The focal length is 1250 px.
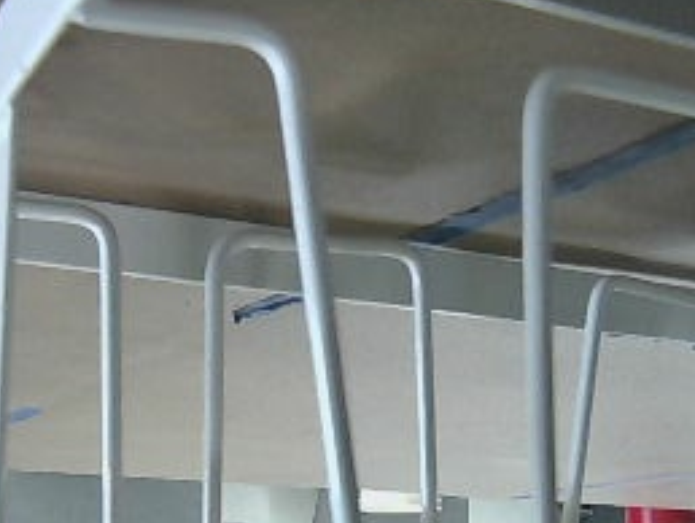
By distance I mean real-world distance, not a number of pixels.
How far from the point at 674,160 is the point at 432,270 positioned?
6.5 centimetres

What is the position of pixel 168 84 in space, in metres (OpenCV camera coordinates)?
(-0.027, -0.027, 0.195)

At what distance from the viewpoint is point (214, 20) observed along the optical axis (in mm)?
165

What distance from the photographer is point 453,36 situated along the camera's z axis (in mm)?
181

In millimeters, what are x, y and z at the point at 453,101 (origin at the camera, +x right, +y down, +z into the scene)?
(17, -25, 203)

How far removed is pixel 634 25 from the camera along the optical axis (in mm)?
140

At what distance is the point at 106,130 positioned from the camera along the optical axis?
21.2 centimetres

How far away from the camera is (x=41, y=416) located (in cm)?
48.9

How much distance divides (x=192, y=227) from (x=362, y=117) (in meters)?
0.057

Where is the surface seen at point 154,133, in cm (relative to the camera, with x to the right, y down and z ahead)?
(-3.2, -2.1, 21.4)

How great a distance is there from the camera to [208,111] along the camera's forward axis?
0.205 m

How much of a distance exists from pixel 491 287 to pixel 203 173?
0.081 m

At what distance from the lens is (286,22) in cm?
17.6

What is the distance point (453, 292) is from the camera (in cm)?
28.0

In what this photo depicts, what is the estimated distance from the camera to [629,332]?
11.75 inches
